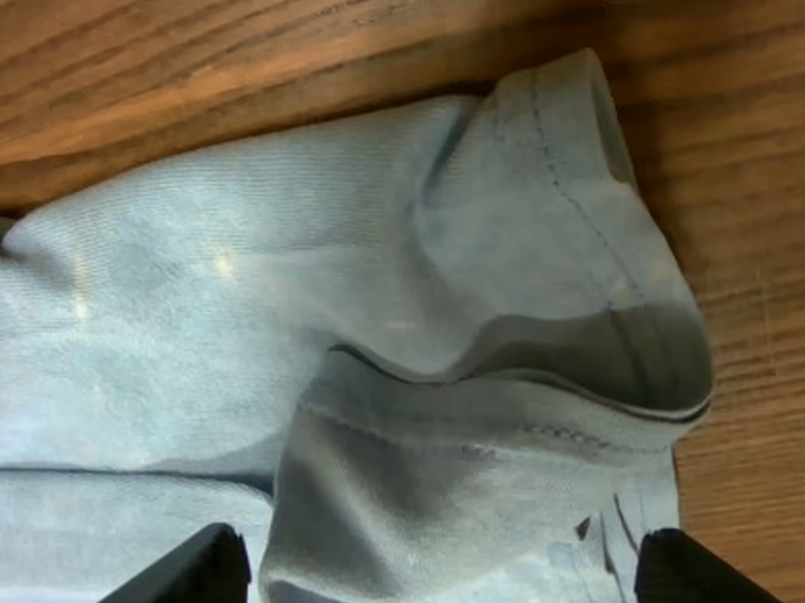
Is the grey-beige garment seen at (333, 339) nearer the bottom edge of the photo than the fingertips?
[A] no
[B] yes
A

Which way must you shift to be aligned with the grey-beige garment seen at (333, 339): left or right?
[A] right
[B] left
B

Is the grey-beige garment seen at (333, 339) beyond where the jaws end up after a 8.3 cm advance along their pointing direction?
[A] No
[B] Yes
A

